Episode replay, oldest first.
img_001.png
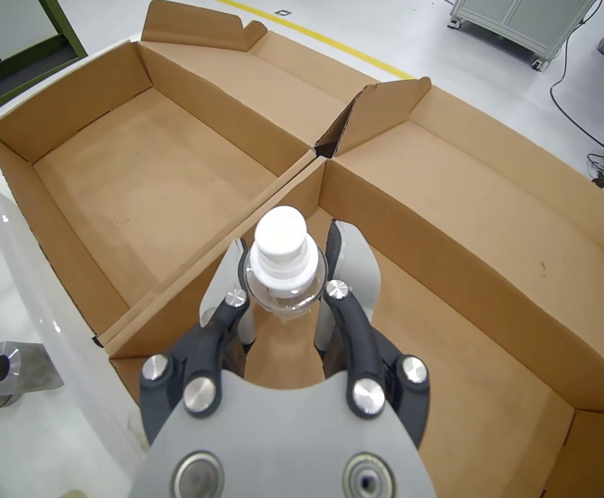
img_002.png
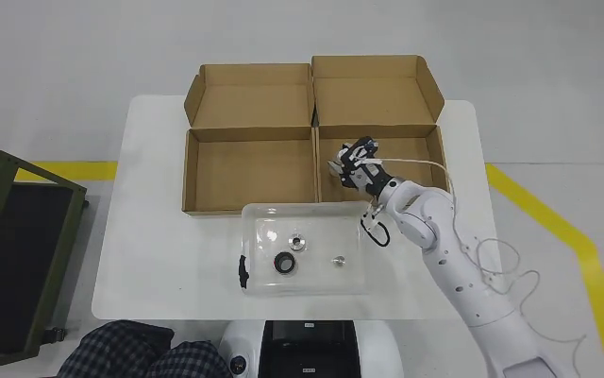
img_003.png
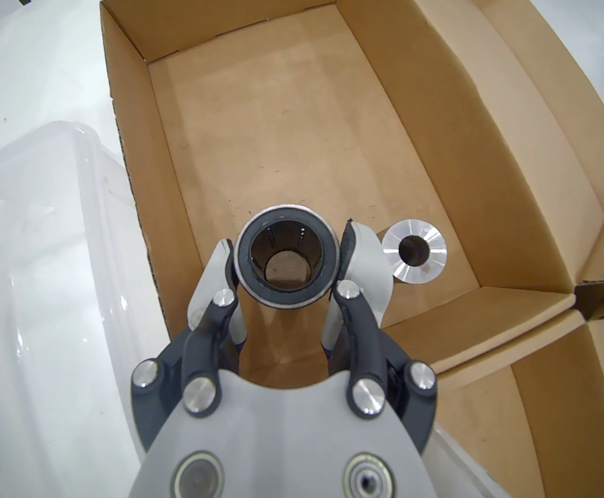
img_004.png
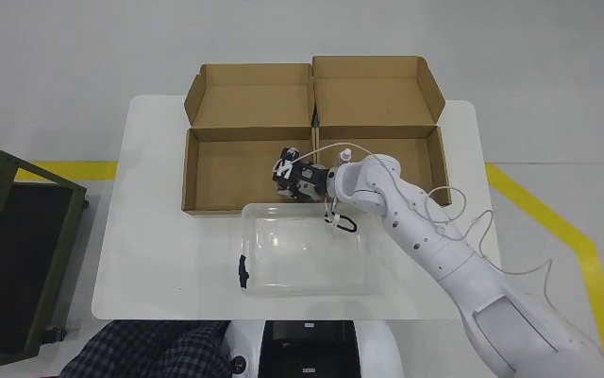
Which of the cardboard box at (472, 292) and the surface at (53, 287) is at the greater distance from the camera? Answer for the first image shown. The cardboard box at (472, 292).
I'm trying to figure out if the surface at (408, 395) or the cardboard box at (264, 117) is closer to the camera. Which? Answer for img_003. The surface at (408, 395).
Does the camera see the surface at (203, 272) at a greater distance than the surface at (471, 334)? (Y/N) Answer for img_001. N.
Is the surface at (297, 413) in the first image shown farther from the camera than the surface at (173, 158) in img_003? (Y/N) N.
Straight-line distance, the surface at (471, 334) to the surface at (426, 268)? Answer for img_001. 7.4 cm.
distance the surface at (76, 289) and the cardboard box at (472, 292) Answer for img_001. 30.2 cm.
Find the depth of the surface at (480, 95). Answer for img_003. 12.3 cm.
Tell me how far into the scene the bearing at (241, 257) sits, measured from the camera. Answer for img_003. 10.8 cm.
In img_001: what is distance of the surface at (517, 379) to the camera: 17.6 cm.
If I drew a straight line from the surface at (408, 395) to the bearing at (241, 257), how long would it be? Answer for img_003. 8.3 cm.
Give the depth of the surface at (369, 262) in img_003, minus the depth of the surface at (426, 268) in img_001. -9.6 cm.
